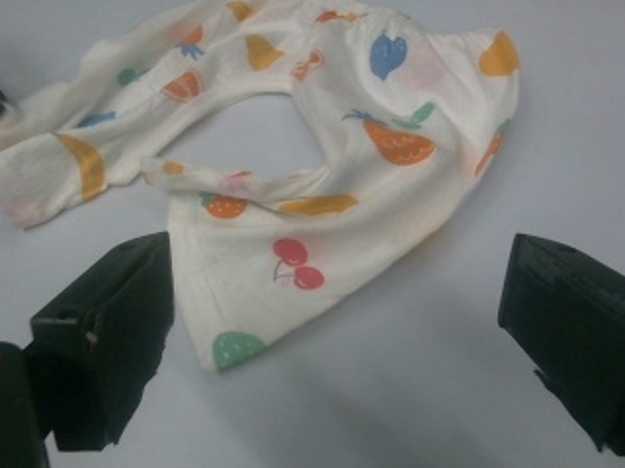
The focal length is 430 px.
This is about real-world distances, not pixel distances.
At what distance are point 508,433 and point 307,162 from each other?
0.152 m

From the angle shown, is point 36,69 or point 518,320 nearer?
point 518,320

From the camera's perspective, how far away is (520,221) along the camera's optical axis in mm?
198

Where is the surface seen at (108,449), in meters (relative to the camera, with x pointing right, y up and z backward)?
(-0.078, -0.083, -0.158)

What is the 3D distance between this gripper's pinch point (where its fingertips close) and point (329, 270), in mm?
80

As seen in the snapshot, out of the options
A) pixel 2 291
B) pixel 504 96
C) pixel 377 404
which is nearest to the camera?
pixel 377 404

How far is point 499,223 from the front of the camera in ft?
0.650

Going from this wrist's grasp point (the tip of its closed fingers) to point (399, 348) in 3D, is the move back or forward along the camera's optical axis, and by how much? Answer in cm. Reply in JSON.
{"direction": "forward", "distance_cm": 5.7}

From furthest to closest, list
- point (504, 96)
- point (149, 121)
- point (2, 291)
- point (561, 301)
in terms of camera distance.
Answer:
point (149, 121), point (504, 96), point (2, 291), point (561, 301)

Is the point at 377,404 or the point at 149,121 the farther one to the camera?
the point at 149,121

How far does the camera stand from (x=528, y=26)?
11.09 inches

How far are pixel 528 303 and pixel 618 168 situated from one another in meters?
0.167

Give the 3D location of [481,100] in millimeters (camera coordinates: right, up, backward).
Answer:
(96, 76, -245)

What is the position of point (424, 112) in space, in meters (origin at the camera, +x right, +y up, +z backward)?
(0.064, 0.070, -0.244)

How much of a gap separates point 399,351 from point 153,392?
0.100m

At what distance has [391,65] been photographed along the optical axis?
26.5cm

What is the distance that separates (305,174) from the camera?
0.220 meters

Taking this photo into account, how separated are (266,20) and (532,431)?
30.6cm

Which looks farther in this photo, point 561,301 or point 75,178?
point 75,178

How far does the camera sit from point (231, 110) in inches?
10.29

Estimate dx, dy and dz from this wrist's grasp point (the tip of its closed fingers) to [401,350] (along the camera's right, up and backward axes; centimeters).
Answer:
(3.1, -4.0, -5.7)

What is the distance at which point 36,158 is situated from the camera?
23.6cm

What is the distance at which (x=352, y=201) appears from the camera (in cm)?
21.1

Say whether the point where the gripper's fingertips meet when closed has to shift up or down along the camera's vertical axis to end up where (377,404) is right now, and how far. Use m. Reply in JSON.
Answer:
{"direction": "down", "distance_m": 0.057}

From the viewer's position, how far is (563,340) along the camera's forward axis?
79 millimetres

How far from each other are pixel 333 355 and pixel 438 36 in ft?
0.702

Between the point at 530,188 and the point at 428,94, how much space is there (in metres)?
0.083
